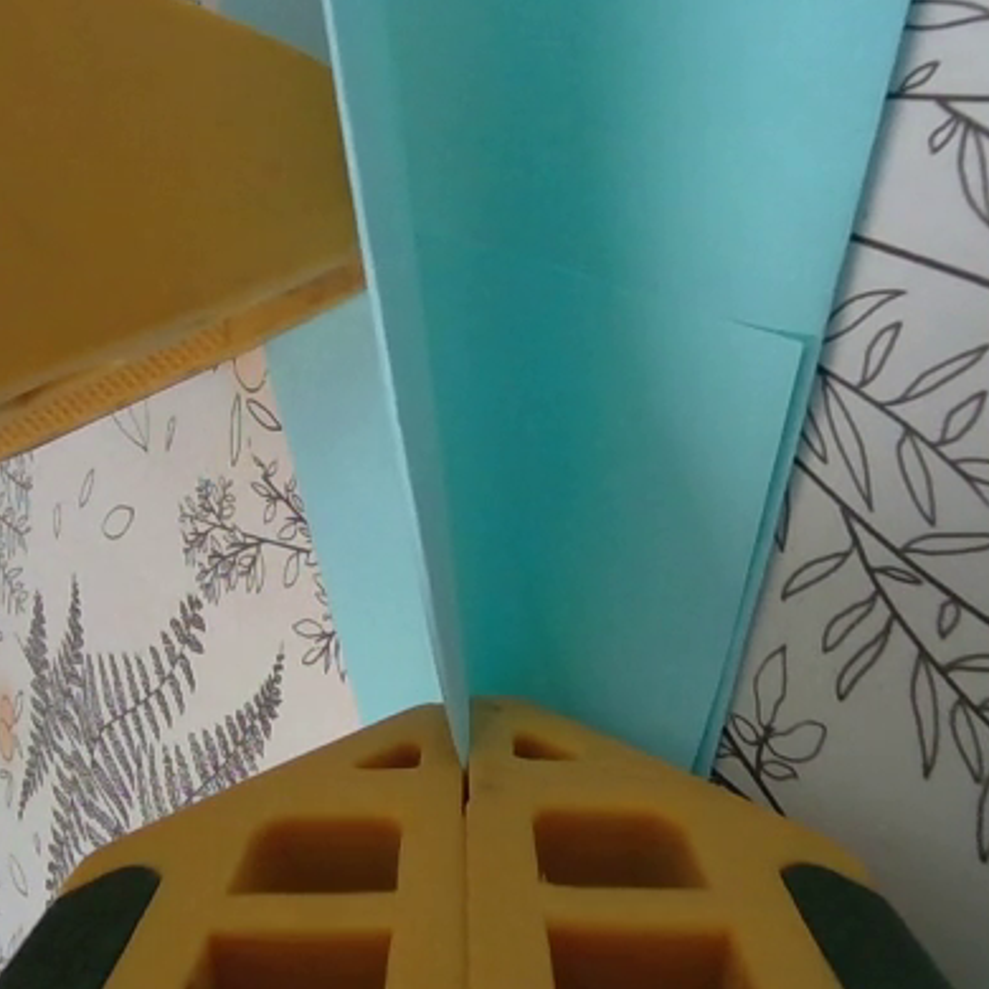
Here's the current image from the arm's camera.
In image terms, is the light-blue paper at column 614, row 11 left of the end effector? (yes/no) no
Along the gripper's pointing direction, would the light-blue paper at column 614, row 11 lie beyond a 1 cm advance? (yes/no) yes
